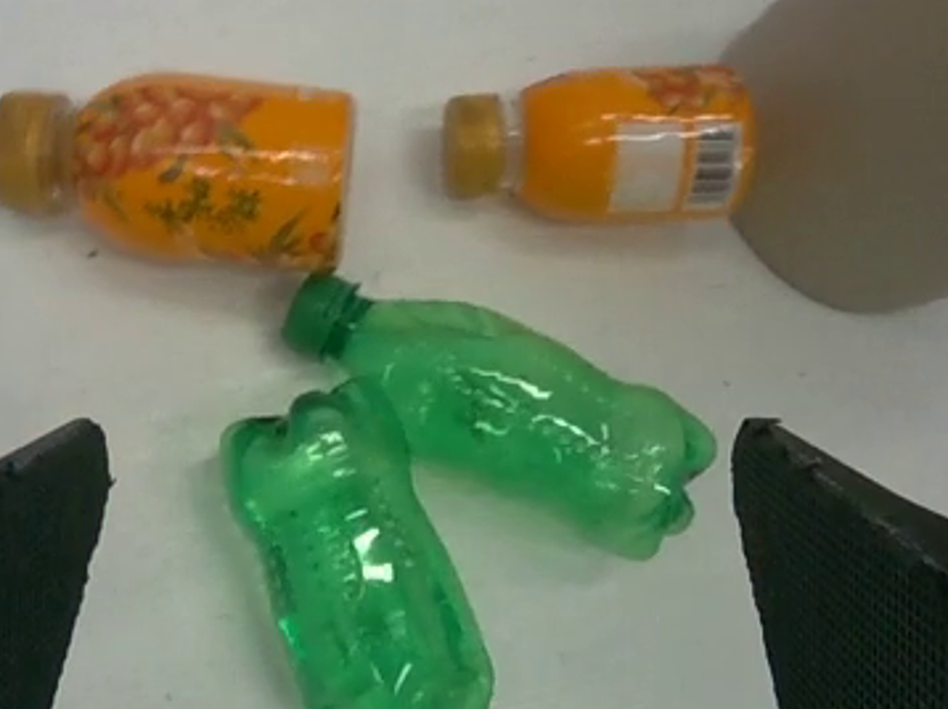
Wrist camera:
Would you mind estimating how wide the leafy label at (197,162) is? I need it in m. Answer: 0.057m
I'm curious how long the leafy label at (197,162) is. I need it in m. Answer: 0.085m
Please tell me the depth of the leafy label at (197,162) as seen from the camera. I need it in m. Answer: 0.323m
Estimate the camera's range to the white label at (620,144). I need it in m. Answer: 0.393m
